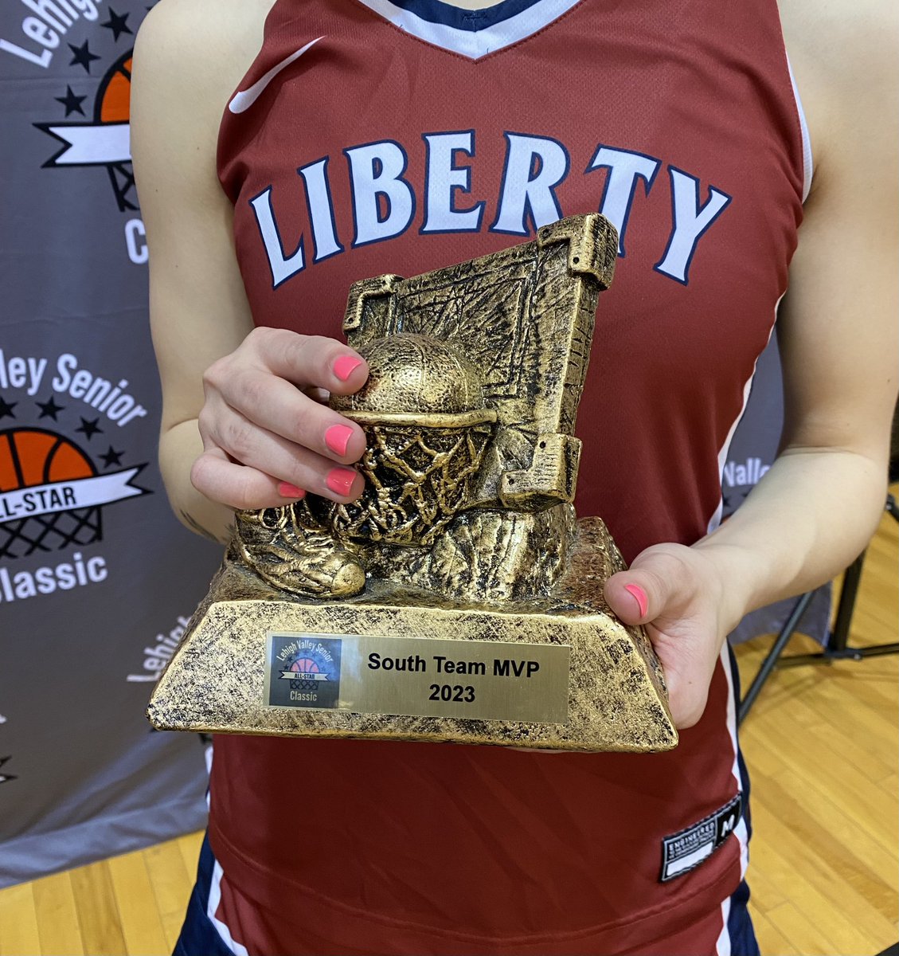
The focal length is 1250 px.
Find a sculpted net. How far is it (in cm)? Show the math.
Location: (410, 483)
Edge pixels: (335, 536), (488, 425)
Apparent size = sqrt((488 - 335)^2 + (536 - 425)^2) = 189 px
Physical size: about 8.6 cm
Distance from the camera = focal length * physical size / apparent size = 1250 * 8.6 / 189 = 56.9 cm
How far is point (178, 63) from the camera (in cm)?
61.1
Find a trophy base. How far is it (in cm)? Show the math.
Location: (424, 668)
Edge pixels: (171, 664), (660, 668)
Apparent size = sqrt((660 - 171)^2 + (668 - 664)^2) = 489 px
Physical size: about 21.1 cm
Distance from the camera = focal length * physical size / apparent size = 1250 * 21.1 / 489 = 53.9 cm
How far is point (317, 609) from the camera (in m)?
0.547
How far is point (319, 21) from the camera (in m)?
0.589
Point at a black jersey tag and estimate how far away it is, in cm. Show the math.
Location: (698, 840)
Edge pixels: (659, 876), (742, 803)
Apparent size = sqrt((742 - 659)^2 + (876 - 803)^2) = 111 px
Physical size: about 5.5 cm
Distance from the camera = focal length * physical size / apparent size = 1250 * 5.5 / 111 = 61.9 cm
